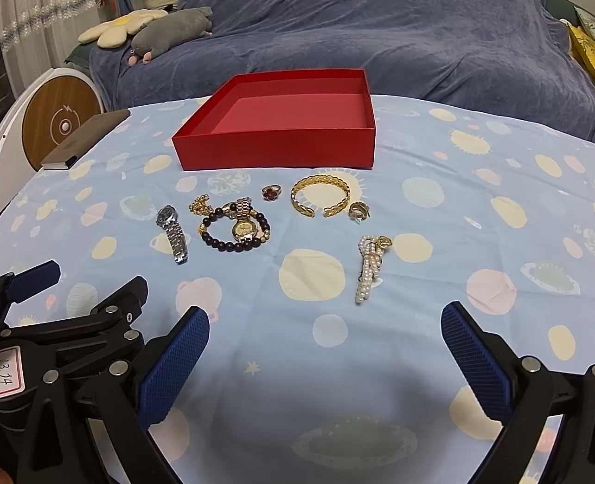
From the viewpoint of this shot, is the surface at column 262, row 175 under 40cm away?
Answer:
yes
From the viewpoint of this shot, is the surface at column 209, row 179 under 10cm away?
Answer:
no
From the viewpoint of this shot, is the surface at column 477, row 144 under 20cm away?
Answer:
no
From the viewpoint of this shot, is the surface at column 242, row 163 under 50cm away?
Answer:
yes
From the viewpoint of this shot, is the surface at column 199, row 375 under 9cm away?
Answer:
no
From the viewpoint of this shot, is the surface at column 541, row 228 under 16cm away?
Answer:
no
